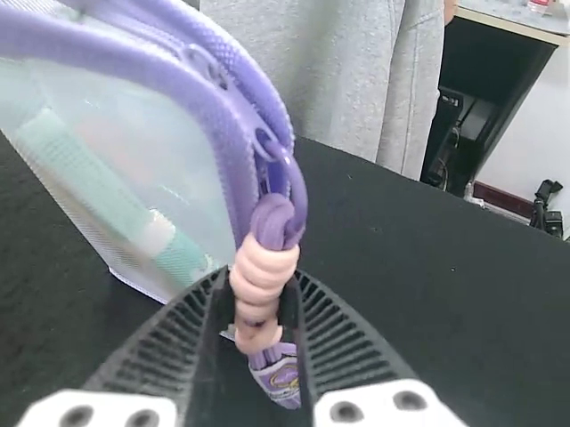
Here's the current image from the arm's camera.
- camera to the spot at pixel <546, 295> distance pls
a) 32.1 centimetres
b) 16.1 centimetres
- a) 32.1 centimetres
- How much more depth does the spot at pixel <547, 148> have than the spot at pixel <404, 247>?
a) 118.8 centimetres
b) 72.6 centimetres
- a) 118.8 centimetres
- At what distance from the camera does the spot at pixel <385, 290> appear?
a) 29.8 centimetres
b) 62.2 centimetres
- a) 29.8 centimetres
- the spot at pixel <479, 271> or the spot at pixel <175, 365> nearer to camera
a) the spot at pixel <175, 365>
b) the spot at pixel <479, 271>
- a) the spot at pixel <175, 365>
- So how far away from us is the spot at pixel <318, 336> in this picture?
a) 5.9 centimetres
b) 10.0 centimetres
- b) 10.0 centimetres
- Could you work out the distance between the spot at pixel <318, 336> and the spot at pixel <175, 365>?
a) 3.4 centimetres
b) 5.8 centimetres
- a) 3.4 centimetres
